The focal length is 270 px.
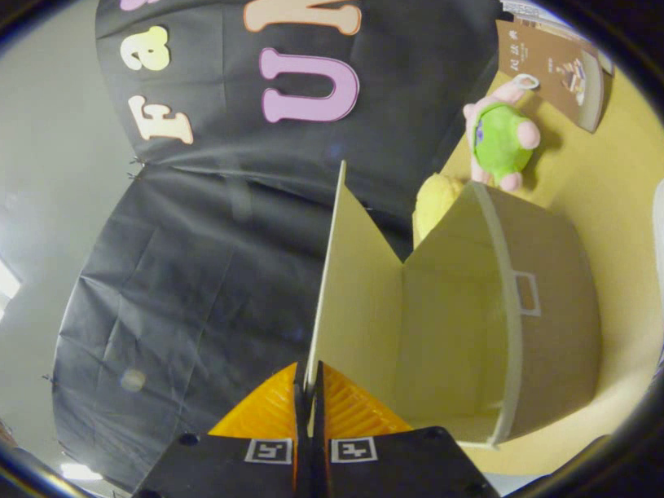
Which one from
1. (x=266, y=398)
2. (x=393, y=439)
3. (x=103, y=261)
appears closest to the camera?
(x=393, y=439)

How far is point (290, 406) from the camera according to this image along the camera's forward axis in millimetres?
92

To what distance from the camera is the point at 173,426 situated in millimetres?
612

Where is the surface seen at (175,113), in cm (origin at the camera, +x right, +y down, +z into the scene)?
(-63.4, -66.5, 84.0)

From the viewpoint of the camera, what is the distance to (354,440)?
63 millimetres

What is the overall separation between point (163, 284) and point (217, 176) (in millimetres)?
620

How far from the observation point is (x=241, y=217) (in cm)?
105.2

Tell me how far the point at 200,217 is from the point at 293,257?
46.2 centimetres

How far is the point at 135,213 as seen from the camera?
102.1cm

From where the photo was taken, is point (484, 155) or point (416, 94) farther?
point (416, 94)

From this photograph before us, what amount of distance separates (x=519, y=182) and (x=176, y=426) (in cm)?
120.6

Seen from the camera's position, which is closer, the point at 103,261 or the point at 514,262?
the point at 514,262

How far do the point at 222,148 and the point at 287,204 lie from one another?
405mm

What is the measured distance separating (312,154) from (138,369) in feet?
3.757

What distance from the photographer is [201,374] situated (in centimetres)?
73.5

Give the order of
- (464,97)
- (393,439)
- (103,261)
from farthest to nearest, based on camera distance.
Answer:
(103,261)
(464,97)
(393,439)

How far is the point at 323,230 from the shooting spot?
41.33 inches

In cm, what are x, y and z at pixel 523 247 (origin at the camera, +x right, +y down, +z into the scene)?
(16.0, -0.4, 18.1)

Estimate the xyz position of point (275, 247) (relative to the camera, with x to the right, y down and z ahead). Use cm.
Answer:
(-21.2, -0.8, 99.7)

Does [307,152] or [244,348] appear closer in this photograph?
[244,348]

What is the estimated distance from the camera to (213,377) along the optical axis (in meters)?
0.736

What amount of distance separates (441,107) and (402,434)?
85.0cm

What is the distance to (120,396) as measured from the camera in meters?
0.624
